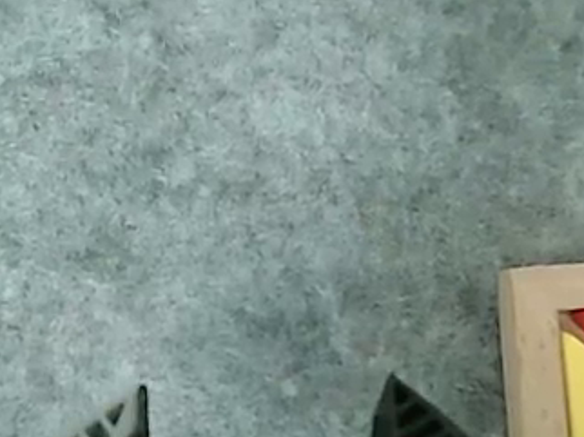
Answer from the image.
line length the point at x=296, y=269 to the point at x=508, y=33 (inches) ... 2.9
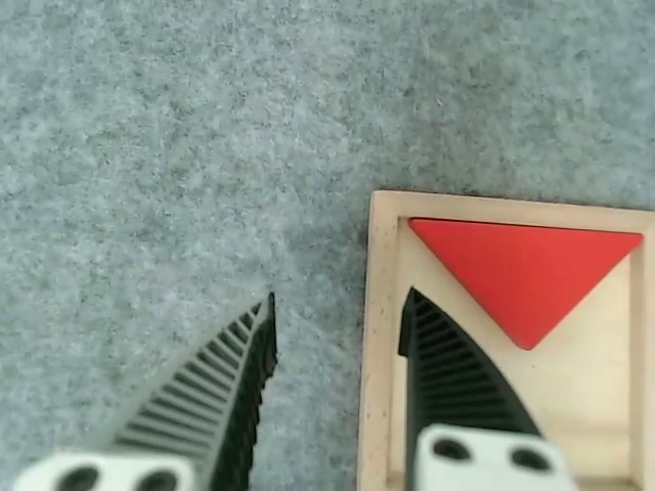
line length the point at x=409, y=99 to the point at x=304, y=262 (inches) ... 3.2
